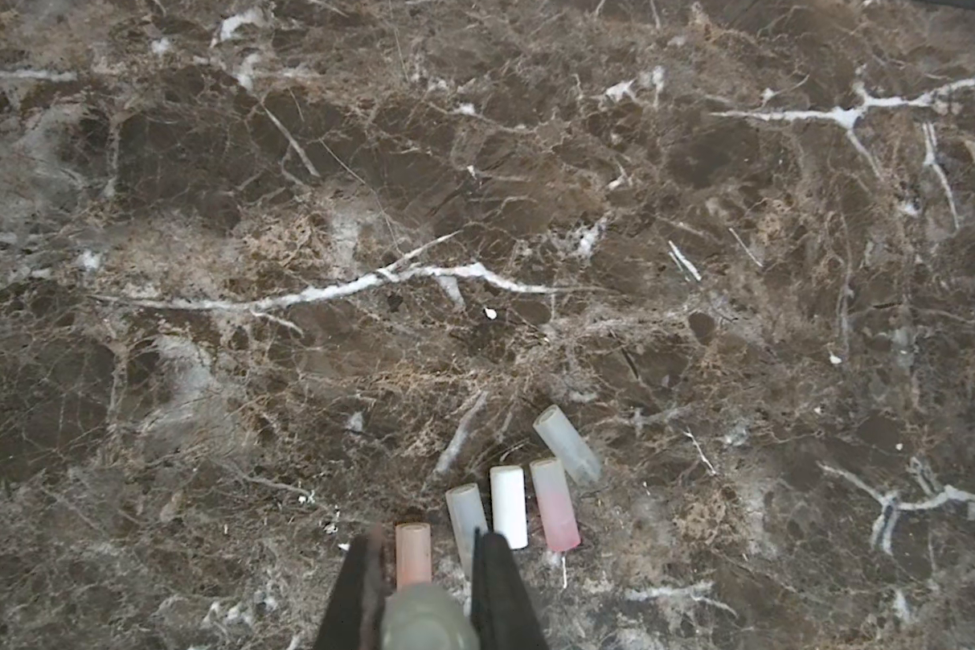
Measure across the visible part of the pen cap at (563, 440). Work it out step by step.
True span ~ 4.2 cm
Endpoints: (542, 412), (597, 485)
Span in pixels = sqrt((597 - 542)**2 + (485 - 412)**2) = 91 px
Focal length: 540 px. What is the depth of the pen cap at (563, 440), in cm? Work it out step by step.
Distance = focal length * true span / span in pixels = 540 * 4.2 / 91 = 24.9 cm
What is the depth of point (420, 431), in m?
0.26
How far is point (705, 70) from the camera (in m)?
0.34
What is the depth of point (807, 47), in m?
0.36
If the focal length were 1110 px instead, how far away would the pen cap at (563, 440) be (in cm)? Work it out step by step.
Distance = focal length * true span / span in pixels = 1110 * 4.2 / 91 = 51.2 cm
